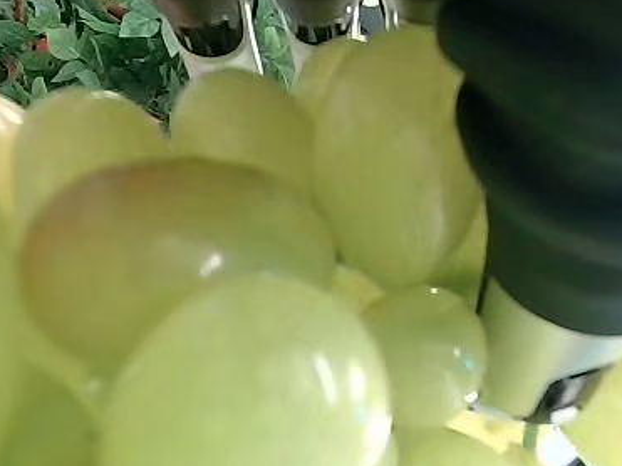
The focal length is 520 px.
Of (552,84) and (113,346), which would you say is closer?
(552,84)

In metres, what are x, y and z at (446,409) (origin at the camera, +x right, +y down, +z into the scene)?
(0.020, 0.026, 0.072)

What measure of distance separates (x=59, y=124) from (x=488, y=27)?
67mm

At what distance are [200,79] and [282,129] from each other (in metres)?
0.019

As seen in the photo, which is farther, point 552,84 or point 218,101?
point 218,101

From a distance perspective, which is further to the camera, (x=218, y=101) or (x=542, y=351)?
(x=218, y=101)

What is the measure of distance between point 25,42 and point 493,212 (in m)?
0.814

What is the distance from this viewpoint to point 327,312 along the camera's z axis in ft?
0.216

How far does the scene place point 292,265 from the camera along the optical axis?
0.074m

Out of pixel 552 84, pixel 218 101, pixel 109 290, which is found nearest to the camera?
pixel 552 84

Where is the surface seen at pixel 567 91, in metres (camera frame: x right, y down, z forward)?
(0.023, -0.013, 0.047)

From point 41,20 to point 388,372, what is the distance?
2.643ft

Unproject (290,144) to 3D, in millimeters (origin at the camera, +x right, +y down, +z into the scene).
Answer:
(-3, -14, 89)

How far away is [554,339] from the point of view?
0.065 meters

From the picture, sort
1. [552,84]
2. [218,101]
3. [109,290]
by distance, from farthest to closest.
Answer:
[218,101], [109,290], [552,84]

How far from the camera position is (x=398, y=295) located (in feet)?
0.256

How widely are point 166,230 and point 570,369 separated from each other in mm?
57

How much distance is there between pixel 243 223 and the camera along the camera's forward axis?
2.88 inches

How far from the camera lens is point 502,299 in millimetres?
68

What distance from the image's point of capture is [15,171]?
87 mm

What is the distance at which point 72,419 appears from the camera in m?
0.069

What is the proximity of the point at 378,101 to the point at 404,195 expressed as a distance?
1.3 centimetres

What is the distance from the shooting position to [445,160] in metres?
0.070
